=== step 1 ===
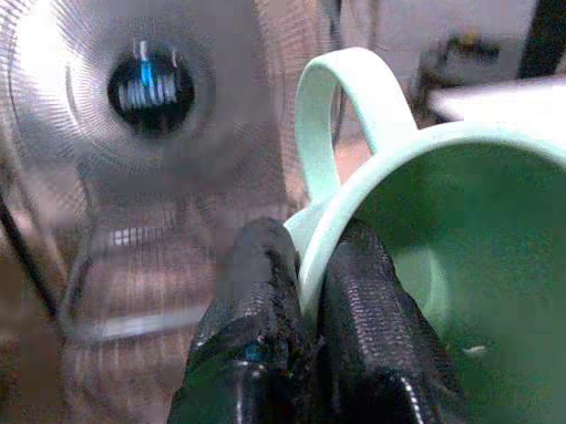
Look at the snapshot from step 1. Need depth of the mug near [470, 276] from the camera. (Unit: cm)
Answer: 12.6 cm
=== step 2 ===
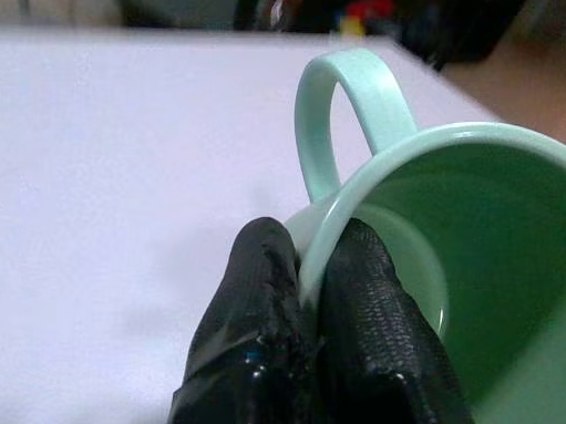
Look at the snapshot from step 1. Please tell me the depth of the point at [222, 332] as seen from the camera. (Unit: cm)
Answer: 6.0 cm
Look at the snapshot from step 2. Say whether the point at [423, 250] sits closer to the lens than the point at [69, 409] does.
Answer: yep
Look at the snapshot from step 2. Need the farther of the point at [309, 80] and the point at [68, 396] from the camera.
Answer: the point at [68, 396]
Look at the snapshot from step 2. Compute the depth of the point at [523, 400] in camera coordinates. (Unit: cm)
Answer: 12.1 cm
